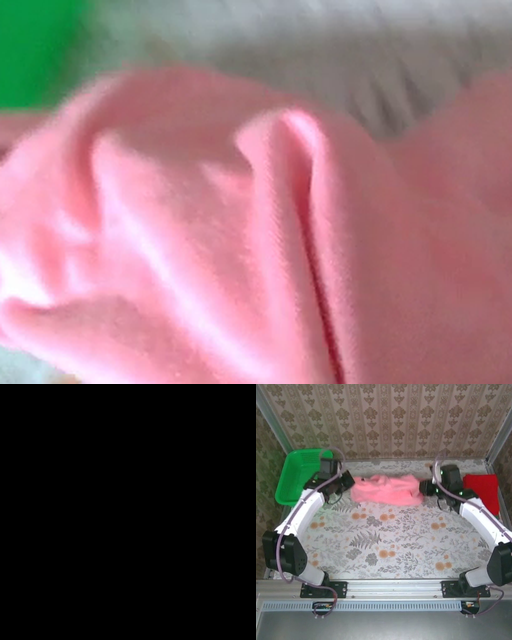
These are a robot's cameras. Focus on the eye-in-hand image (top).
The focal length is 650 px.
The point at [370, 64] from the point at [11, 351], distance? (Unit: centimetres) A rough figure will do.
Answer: 32 cm.
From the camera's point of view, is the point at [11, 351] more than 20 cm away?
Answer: Yes.
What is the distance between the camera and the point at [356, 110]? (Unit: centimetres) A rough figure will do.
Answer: 41 cm.
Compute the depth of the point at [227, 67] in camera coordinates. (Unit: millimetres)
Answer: 497 mm.
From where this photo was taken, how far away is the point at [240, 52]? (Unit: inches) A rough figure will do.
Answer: 20 in.
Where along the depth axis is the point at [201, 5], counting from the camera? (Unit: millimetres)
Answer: 550 mm.
